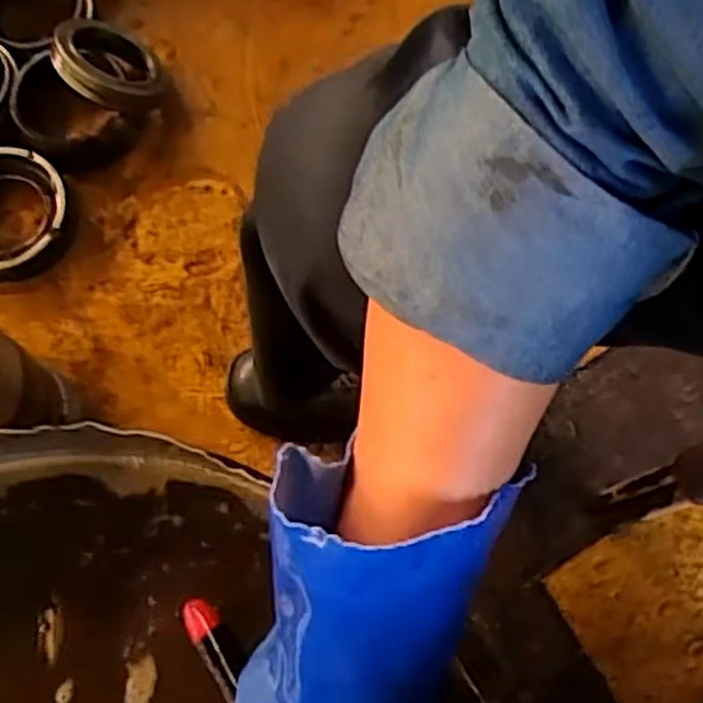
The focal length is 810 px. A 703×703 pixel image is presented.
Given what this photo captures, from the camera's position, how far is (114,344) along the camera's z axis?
2.587 feet

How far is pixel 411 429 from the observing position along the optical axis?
0.938 feet

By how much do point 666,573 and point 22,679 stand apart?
0.54 m

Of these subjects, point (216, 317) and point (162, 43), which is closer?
point (216, 317)

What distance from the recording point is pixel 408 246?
10.45 inches

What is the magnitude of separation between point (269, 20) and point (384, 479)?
0.69 metres

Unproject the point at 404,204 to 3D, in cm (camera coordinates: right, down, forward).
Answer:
(1.7, -4.8, 26.7)

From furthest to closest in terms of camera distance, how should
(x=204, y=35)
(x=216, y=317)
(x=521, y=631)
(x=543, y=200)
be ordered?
(x=204, y=35) > (x=216, y=317) > (x=521, y=631) > (x=543, y=200)

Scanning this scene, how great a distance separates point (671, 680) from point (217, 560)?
456 millimetres

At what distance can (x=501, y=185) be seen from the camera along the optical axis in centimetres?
24.6

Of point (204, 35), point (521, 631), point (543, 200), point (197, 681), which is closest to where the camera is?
point (543, 200)

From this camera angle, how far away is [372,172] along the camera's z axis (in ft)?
0.91

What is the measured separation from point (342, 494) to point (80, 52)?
67.7 cm

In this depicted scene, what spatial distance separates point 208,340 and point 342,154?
487 mm

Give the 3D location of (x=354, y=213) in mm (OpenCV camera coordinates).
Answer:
(1, -48, 287)

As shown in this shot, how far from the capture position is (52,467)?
0.47m

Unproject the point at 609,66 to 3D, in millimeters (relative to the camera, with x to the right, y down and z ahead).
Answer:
(68, -75, 214)

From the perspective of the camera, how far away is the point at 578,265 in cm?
25.3

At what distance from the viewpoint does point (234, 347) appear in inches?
30.68

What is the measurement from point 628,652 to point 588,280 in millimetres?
549

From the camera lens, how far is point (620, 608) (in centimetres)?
70.4

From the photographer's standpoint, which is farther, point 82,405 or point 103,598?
point 82,405

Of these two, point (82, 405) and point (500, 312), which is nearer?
point (500, 312)
